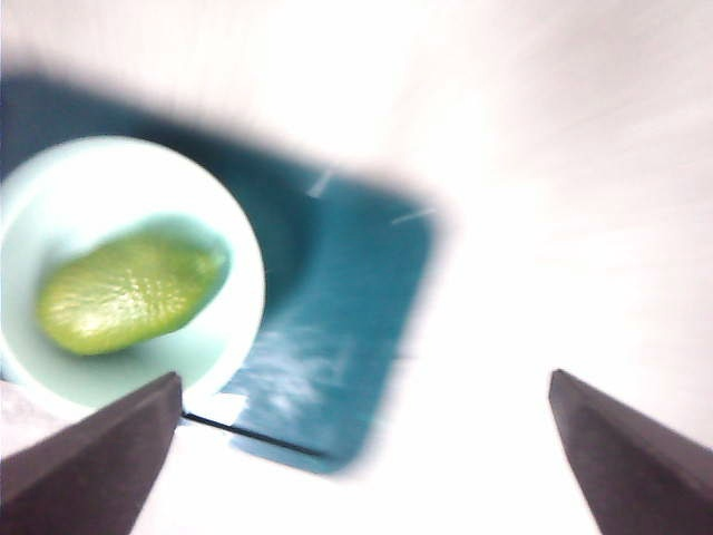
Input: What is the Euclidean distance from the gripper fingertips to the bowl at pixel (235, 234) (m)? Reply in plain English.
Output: Distance from the fingertips to the bowl at pixel (235, 234): 0.146 m.
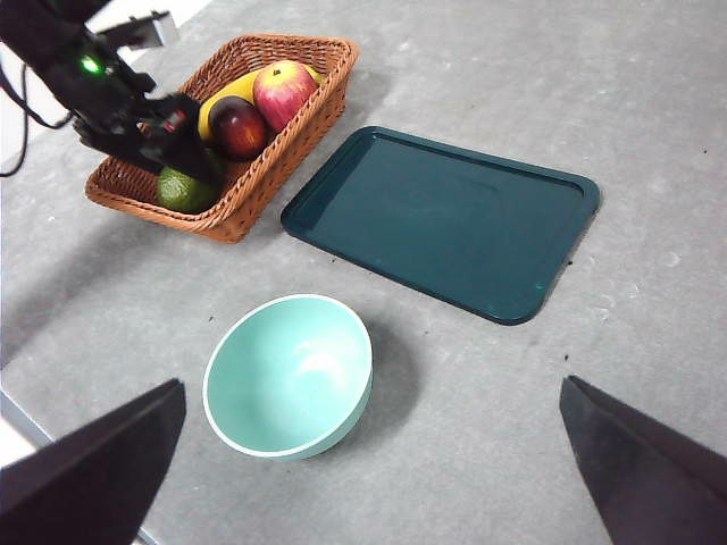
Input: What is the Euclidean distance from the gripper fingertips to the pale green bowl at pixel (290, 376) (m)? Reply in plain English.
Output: Distance from the fingertips to the pale green bowl at pixel (290, 376): 0.291 m.
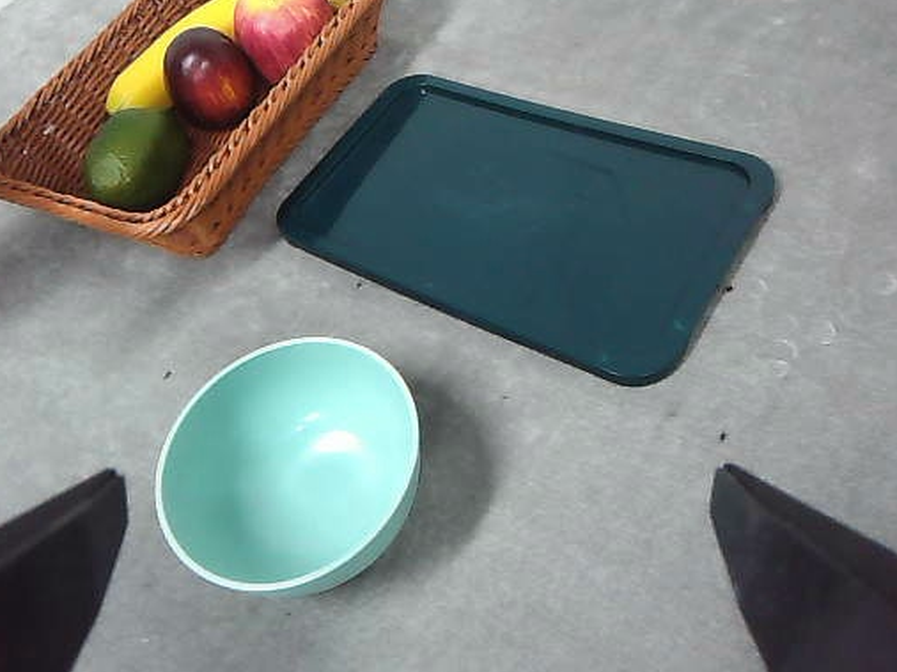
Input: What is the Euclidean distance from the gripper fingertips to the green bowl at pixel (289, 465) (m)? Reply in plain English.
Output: Distance from the fingertips to the green bowl at pixel (289, 465): 0.291 m.
